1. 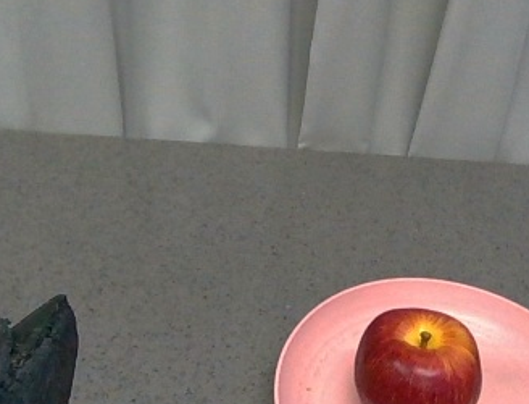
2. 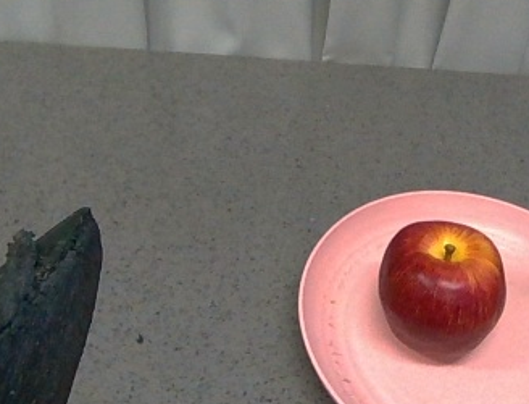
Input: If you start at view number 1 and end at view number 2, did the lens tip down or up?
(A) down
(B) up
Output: (A)
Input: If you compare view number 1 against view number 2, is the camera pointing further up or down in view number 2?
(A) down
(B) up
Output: (A)
